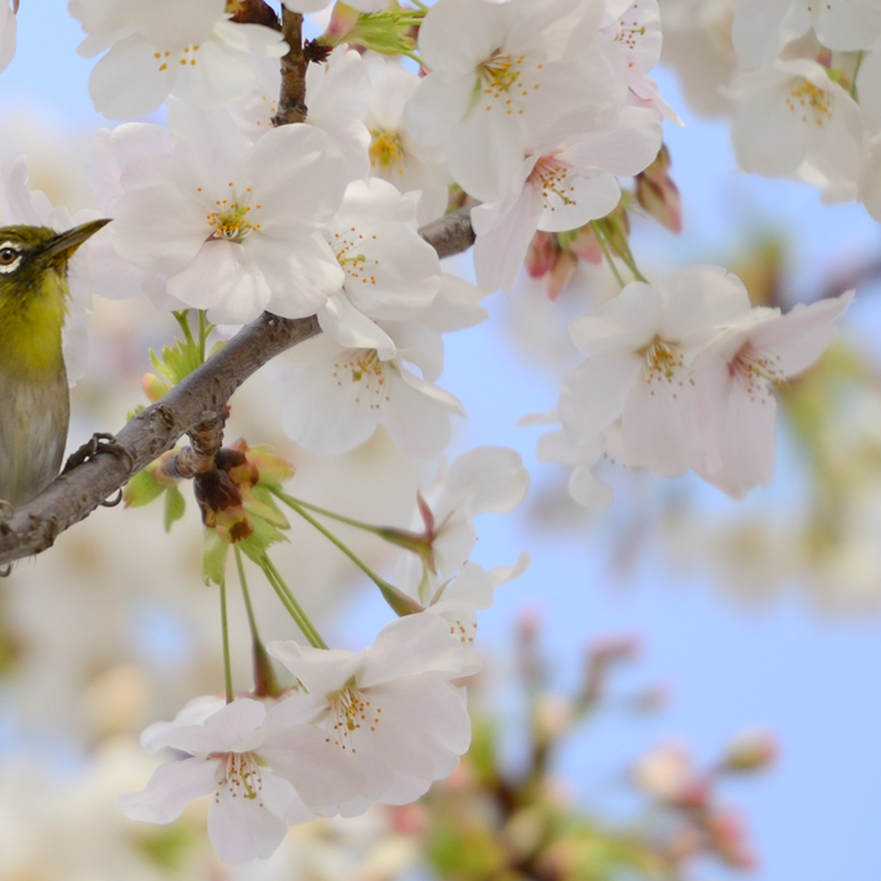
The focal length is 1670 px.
Input: Sanity check: how long is the cherry blossom at x=241, y=774 really?
Output: 1.6 inches
Input: In this picture, how far from the camera is the thin tree branch at x=54, y=503?
Output: 10.7 inches
Input: How distant is the thin tree branch at x=54, y=503 from the cherry blossom at x=241, y=774?
Output: 2.2 inches
Input: Give me the depth of the cherry blossom at x=241, y=774.
Output: 11.0 inches
